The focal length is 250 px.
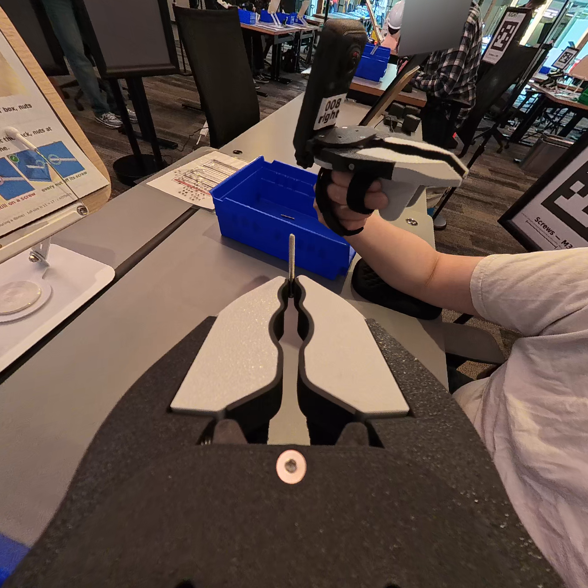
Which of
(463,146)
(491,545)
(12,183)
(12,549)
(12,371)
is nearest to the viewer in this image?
(491,545)

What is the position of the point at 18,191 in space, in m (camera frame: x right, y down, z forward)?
(-0.305, -0.113, 0.273)

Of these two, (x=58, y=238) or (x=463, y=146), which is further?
(x=463, y=146)

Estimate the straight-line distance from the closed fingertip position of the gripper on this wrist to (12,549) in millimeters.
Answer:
357

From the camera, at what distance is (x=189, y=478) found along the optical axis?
47 millimetres

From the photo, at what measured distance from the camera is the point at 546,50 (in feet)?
4.33

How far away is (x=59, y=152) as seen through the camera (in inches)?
11.91

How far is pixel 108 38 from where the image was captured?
2.048 ft

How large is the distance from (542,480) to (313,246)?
0.43 m

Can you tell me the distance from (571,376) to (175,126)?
330.1 cm

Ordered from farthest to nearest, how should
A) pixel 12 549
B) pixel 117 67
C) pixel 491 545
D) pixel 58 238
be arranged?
pixel 117 67
pixel 58 238
pixel 12 549
pixel 491 545

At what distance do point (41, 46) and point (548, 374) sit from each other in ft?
4.51

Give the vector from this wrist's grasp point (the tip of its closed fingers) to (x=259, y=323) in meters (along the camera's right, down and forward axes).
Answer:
(-0.012, 0.019, -0.052)

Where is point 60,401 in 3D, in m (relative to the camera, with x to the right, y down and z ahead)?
(-0.285, 0.131, 0.302)

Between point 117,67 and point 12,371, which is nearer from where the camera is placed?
point 12,371

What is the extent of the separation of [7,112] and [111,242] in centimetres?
23.9

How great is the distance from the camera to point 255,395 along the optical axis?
0.220 feet

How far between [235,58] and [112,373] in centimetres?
143.2

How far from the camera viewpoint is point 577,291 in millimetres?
299

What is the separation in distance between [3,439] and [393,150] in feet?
1.69

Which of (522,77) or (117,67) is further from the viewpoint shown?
(522,77)

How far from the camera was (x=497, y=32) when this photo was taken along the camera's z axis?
189.8 cm

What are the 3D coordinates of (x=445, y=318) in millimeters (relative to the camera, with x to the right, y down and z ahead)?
(871, 144, 1419)

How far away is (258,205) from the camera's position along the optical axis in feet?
2.08

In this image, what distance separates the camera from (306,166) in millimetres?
306

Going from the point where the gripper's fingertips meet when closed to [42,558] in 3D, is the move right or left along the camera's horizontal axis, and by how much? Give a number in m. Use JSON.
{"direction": "left", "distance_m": 0.041}

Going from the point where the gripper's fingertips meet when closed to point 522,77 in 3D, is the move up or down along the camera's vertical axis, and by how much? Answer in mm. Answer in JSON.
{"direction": "up", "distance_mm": 1208}
